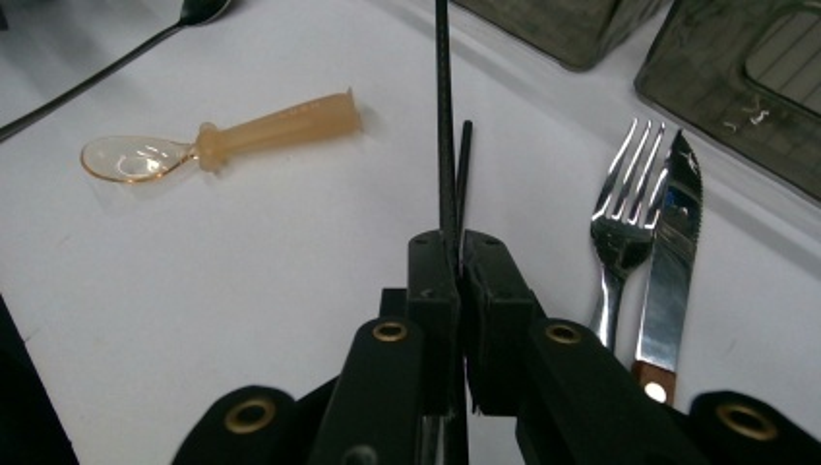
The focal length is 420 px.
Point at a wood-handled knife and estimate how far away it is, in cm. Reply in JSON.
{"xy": [676, 227], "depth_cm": 16.4}
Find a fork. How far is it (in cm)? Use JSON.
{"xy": [622, 223], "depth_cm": 16.8}
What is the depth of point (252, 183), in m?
0.198
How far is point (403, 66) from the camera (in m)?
0.225
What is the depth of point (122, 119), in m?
0.226
